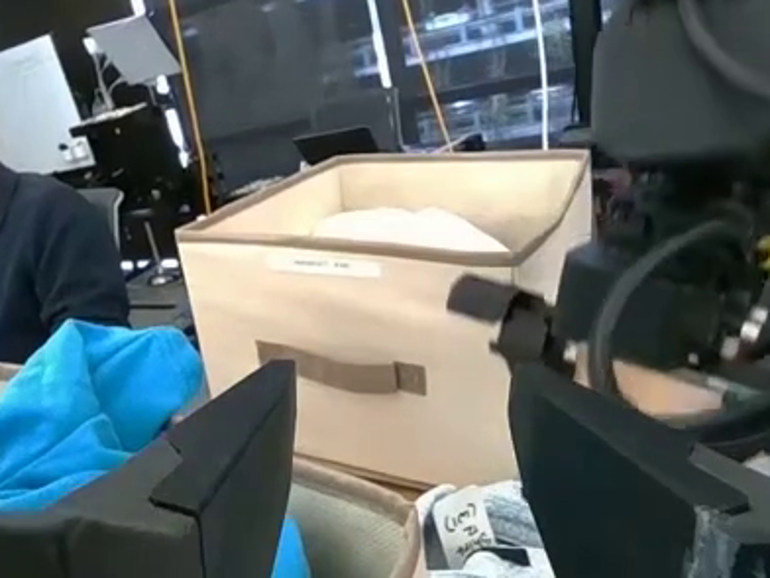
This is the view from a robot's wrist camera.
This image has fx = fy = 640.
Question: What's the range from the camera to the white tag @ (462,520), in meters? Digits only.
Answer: 0.394

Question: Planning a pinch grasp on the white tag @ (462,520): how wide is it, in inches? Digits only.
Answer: 1.2

